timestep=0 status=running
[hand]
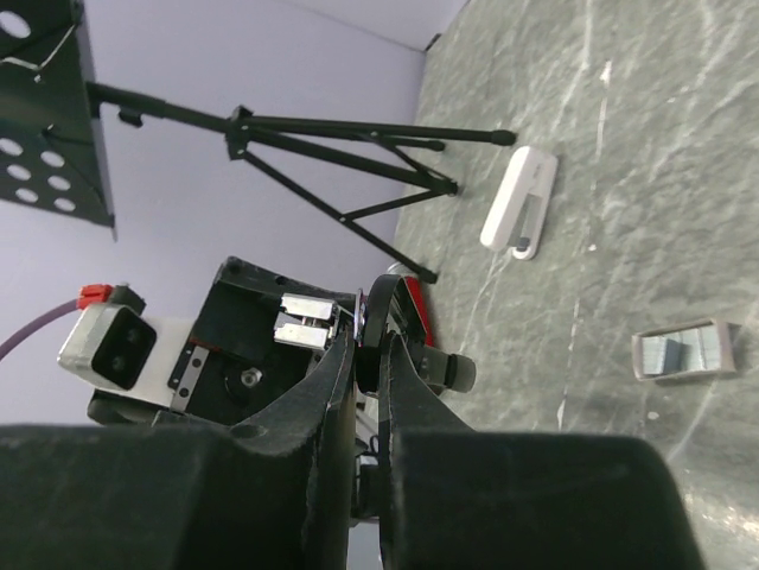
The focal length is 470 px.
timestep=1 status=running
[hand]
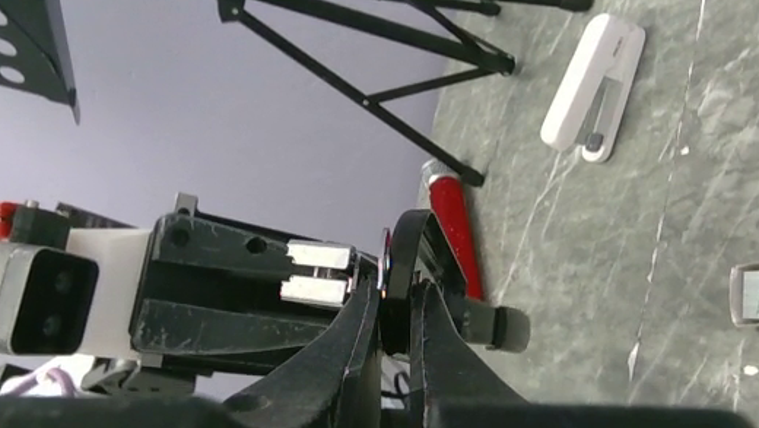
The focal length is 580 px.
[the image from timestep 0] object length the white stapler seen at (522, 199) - 99 mm.
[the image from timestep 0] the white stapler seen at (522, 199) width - 49 mm.
